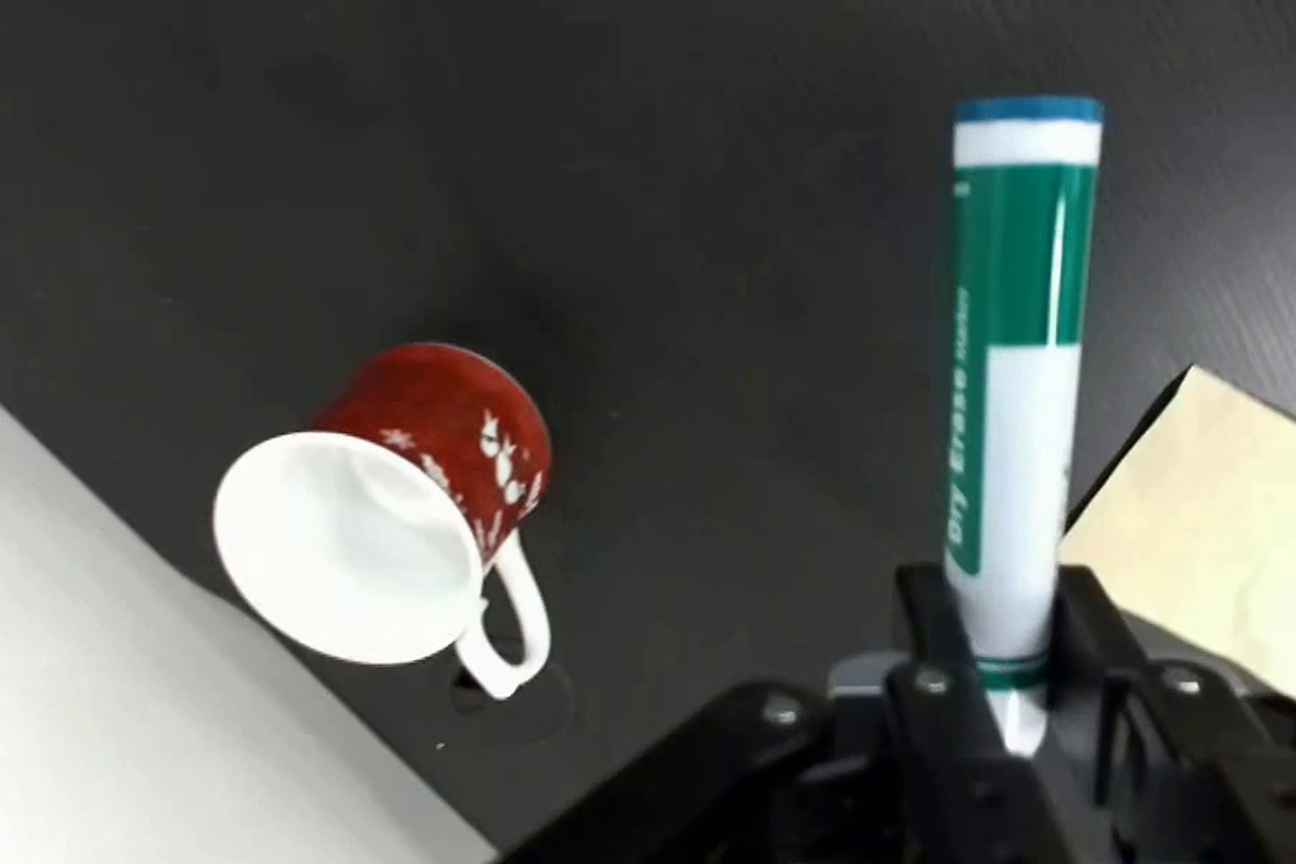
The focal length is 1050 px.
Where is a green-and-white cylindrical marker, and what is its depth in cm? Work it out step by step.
Position in the image: (1021, 409)
Endpoints: (952, 410), (1075, 420)
Span in the image = √((1075 - 952)² + (420 - 410)²) = 123 px
Real span ≈ 1.7 cm
Depth = focal length × real span / span in the image = 1050 × 1.7 / 123 = 14.5 cm
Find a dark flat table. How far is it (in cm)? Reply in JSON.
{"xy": [735, 273], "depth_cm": 40.4}
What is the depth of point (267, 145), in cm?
39.2
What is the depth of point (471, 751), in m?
0.54
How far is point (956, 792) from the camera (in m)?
0.10
